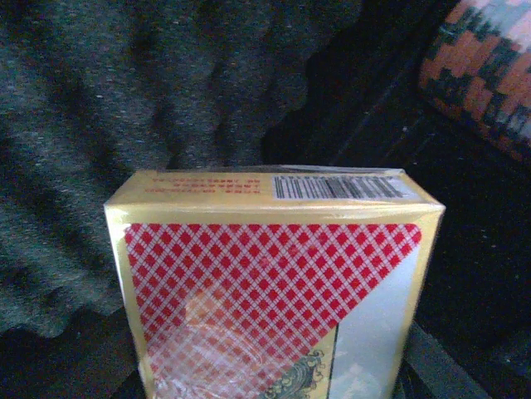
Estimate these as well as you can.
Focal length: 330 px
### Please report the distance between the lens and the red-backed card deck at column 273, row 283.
7 cm.

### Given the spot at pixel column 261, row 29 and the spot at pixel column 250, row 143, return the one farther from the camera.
The spot at pixel column 250, row 143.

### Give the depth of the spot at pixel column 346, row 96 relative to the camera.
12 cm.

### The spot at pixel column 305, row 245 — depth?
6 cm.

